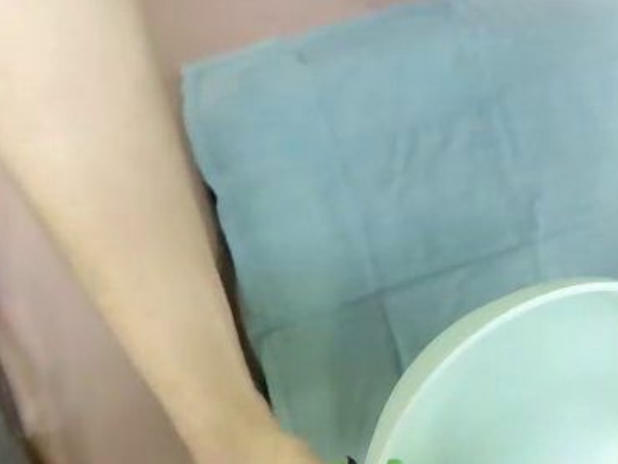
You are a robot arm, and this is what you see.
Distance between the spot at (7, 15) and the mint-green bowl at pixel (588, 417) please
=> The distance is about 9.5 inches.
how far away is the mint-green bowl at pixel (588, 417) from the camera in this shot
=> Roughly 5.9 inches.
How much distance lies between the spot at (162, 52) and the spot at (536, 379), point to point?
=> 13.0 inches
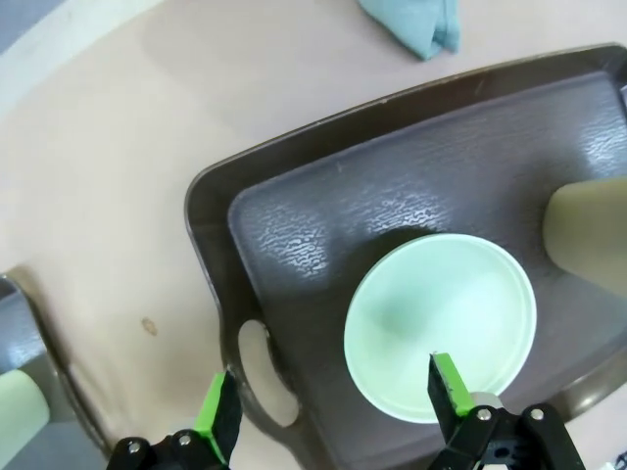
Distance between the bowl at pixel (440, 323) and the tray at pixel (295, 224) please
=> The distance is about 4.4 inches.
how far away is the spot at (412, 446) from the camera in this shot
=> Roughly 9.9 inches.
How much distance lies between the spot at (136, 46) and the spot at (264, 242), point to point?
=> 6.8 inches
